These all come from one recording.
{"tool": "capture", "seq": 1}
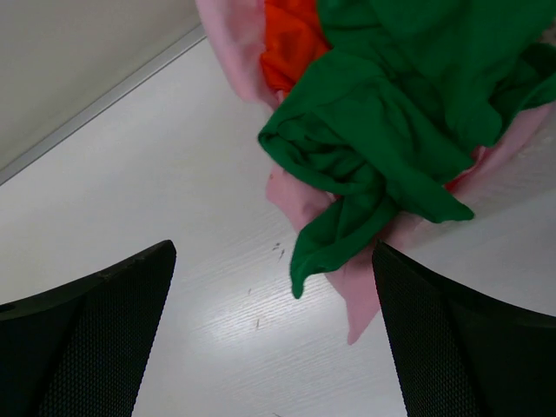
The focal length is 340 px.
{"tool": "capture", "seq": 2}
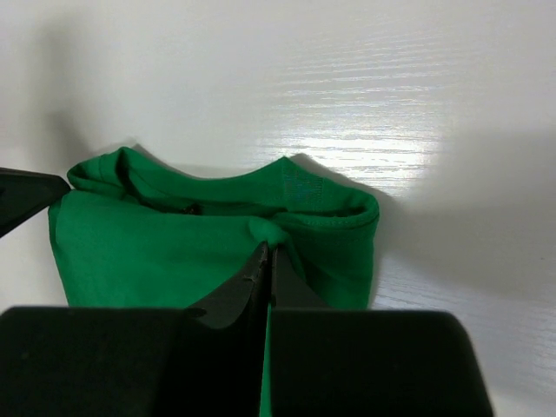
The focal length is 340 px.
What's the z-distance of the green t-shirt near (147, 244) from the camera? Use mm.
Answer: 192 millimeters
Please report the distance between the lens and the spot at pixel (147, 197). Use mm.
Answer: 218 millimeters
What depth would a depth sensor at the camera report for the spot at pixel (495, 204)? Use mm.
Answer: 123 millimeters
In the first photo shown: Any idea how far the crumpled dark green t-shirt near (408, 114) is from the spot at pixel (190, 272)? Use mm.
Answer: 298 millimeters
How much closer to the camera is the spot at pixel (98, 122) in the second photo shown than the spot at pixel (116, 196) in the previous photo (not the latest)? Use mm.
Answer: 214 millimeters
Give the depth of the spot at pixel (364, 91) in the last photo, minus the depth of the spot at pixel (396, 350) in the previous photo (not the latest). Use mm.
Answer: 22 millimeters
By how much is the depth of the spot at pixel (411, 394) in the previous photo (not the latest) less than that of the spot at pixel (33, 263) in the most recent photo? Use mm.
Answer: 266 millimeters
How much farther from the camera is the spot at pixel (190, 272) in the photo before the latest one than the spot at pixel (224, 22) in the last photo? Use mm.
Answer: 240 millimeters
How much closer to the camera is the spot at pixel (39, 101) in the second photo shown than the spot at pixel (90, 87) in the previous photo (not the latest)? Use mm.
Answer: 203 millimeters
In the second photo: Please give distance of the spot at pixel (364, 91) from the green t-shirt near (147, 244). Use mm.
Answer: 140 millimeters
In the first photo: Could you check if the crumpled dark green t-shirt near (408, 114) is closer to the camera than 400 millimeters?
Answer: Yep
